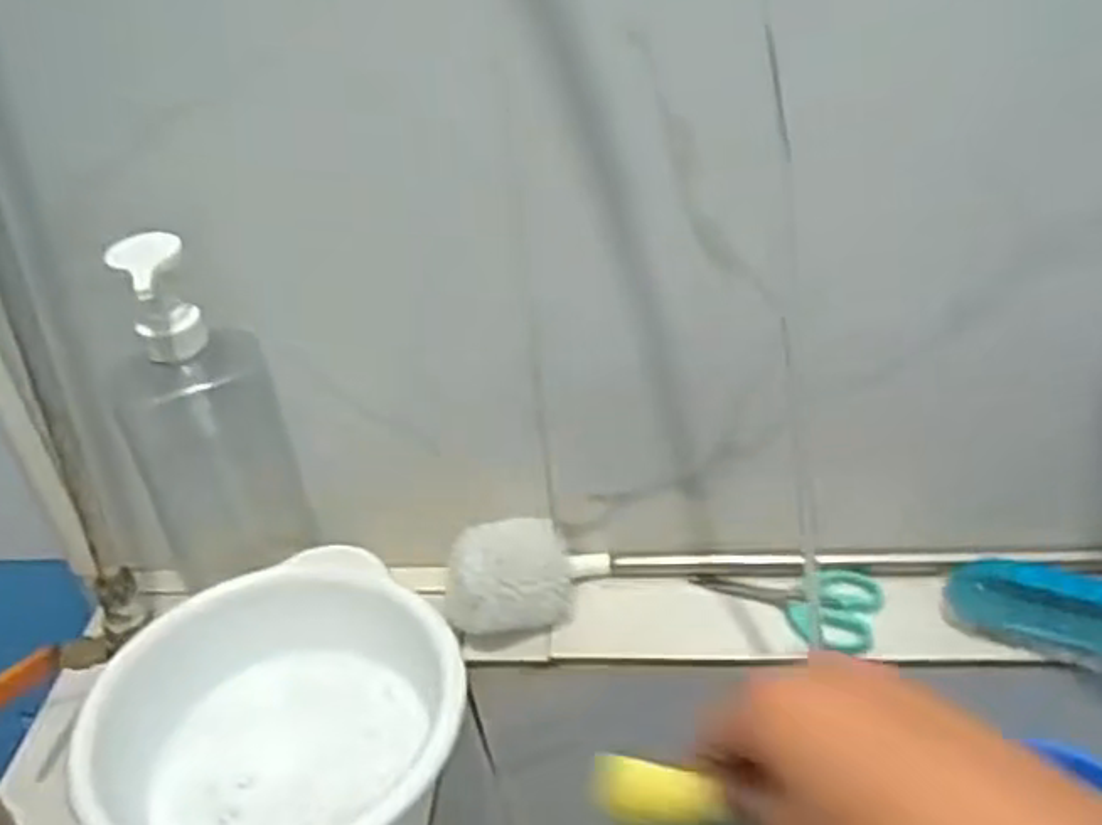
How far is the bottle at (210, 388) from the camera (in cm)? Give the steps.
Edges: (133, 233), (249, 572)
Real size across the line of sight: about 21.5 cm
Size in the image = sqrt((249 - 133)^2 + (572 - 233)^2) = 358 px
Focal length: about 1050 px
Depth = focal length * real size / size in the image = 1050 * 21.5 / 358 = 63.1 cm
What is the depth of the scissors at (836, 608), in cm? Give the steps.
Edges: (690, 579), (876, 618)
Real size across the line of sight: about 12.4 cm
Size in the image = sqrt((876 - 690)^2 + (618 - 579)^2) = 190 px
Depth = focal length * real size / size in the image = 1050 * 12.4 / 190 = 68.5 cm
